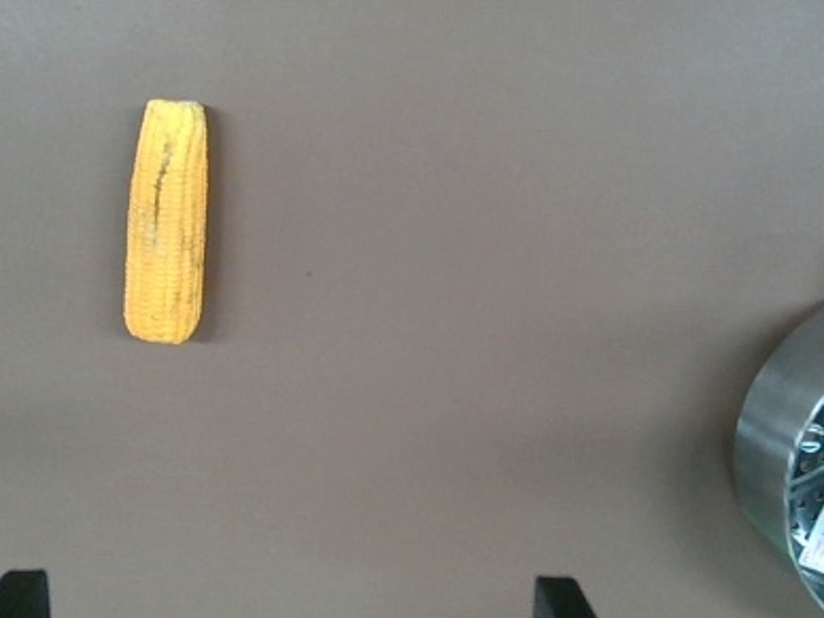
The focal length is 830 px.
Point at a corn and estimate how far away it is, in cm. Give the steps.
Pixel: (166, 217)
Edges: (161, 343), (172, 103)
Size in pixels = √((172 - 161)² + (343 - 103)²) = 240 px
Actual size ≈ 15.1 cm
Depth = focal length × actual size / size in pixels = 830 × 15.1 / 240 = 52.2 cm
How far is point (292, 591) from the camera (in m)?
0.612
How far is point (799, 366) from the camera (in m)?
0.527
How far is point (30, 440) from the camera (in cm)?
59.2
